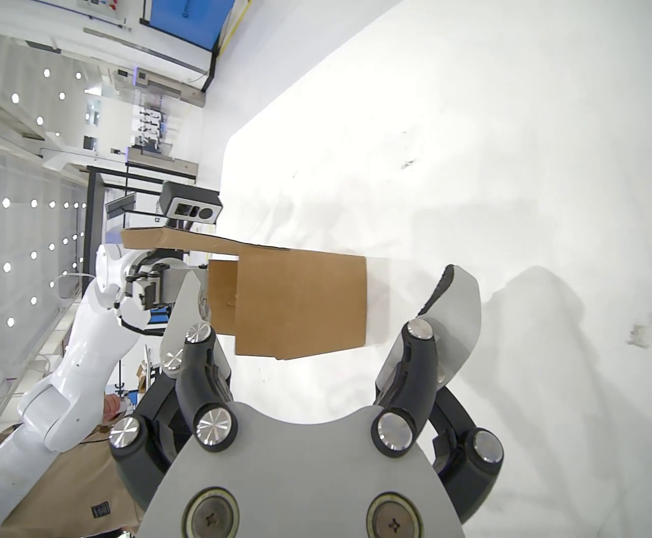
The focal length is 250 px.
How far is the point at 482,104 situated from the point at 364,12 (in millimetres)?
1421

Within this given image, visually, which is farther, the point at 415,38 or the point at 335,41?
the point at 335,41

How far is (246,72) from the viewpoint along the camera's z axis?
2315 millimetres

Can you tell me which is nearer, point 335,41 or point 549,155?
point 549,155

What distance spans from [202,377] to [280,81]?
7.024ft

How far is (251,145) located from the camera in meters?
0.460

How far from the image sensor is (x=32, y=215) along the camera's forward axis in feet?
13.897

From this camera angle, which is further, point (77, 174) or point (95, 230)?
point (77, 174)

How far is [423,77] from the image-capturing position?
0.566 ft

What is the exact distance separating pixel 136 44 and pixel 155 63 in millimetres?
292

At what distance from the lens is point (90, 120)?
4049 mm

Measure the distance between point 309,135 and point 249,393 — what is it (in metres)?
0.427

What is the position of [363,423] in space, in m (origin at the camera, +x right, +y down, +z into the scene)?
(0.014, 0.039, 0.059)

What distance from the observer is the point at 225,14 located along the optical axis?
104.62 inches

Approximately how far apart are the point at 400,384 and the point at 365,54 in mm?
283

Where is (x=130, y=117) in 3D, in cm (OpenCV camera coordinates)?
(-311.4, -259.8, 416.3)

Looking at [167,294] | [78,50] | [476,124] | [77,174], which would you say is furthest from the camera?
[77,174]

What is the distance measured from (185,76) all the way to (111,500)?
15.030 ft

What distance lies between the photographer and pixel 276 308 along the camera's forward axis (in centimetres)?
17.3

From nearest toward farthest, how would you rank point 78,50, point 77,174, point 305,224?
point 305,224
point 78,50
point 77,174

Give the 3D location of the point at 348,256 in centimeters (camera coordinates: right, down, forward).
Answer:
(3.3, -0.7, 20.7)

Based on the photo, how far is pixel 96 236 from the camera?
1173mm

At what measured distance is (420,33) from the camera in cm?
17.3
